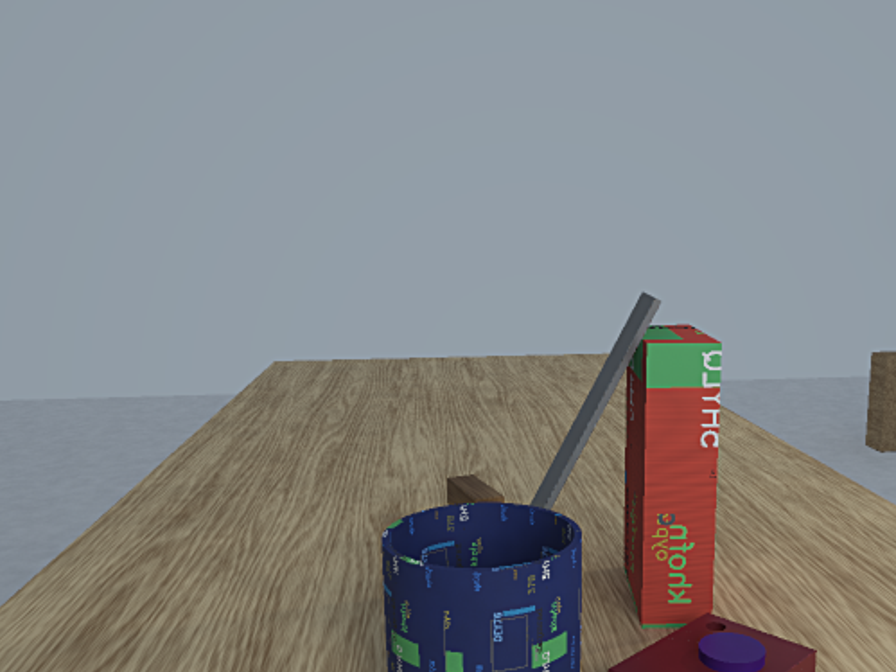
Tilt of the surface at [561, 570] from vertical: 0°
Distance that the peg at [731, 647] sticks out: 0.6 cm
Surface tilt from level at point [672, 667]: 0°
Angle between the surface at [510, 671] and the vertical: 1°
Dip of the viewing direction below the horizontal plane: 7°
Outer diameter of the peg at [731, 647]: 3.6 cm
